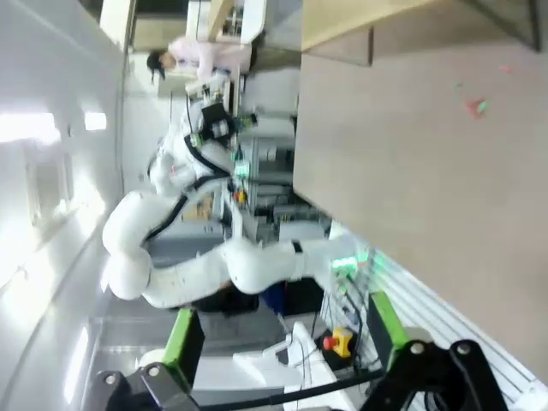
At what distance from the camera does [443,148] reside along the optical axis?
1.382 ft

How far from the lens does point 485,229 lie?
34.9 cm

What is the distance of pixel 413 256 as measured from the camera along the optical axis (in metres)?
0.497

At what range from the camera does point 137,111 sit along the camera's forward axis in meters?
5.019

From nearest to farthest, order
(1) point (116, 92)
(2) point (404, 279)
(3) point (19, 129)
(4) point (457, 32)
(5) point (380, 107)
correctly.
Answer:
(4) point (457, 32) → (5) point (380, 107) → (2) point (404, 279) → (3) point (19, 129) → (1) point (116, 92)

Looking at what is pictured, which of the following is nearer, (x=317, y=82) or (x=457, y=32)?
(x=457, y=32)

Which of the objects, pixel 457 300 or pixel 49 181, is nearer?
pixel 457 300

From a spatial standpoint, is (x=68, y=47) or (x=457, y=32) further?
(x=68, y=47)

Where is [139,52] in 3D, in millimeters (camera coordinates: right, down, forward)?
(-2423, -2844, 4635)

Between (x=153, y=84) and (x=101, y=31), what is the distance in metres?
1.759

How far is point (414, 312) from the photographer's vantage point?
2.213 ft

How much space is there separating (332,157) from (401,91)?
29.7cm

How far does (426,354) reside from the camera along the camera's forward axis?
88 millimetres

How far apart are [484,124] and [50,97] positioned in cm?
320.1

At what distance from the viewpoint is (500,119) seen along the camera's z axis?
0.312 m

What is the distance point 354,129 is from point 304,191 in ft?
1.105

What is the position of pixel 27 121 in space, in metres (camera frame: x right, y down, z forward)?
(-2.019, -0.740, 1.861)

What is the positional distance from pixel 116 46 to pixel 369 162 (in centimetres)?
508.9

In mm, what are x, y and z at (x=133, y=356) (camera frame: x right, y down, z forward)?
(-1750, 1794, 3245)

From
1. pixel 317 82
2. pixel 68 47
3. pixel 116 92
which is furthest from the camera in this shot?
pixel 116 92

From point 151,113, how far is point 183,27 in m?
1.699

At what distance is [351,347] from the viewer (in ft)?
2.997

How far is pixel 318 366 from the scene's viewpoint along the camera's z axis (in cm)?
95.6
